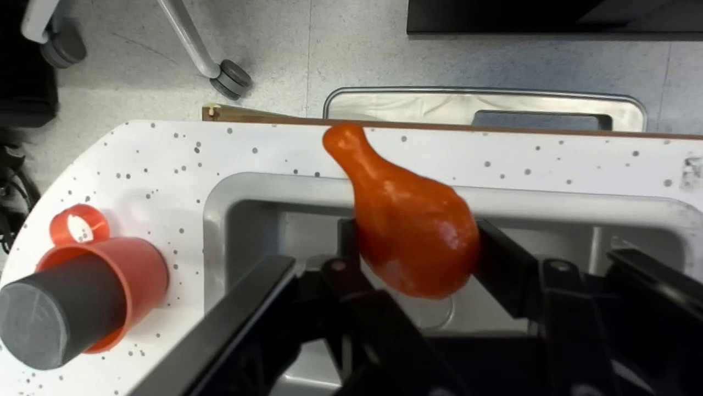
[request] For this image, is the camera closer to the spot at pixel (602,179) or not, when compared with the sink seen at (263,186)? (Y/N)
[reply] Y
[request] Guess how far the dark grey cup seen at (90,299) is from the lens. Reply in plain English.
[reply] About 19.4 cm from the camera.
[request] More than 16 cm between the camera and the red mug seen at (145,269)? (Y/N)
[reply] Y
